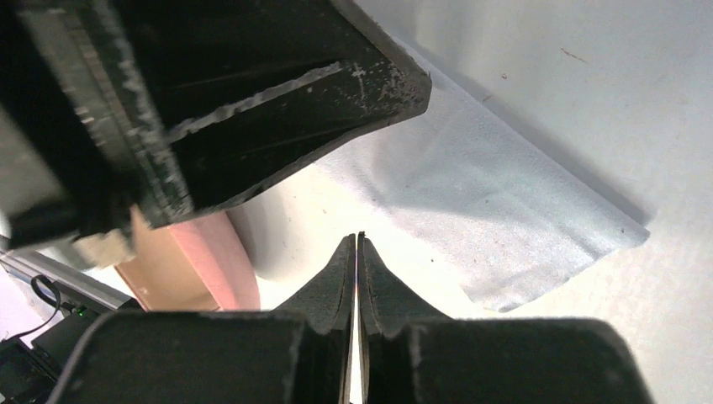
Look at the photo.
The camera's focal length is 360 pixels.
(1) Distance of the spot at pixel (373,170) from the lens? Reply in plain English.
Solution: Looks like 16 cm.
(2) What's the as-the-crow-flies distance from the spot at pixel (369,44) to the spot at pixel (79,154)? Reply in plain English.
Solution: Around 7 cm.
(3) Depth estimate for the spot at pixel (369,44), please. Reply in plain English.
Solution: 9 cm or so.
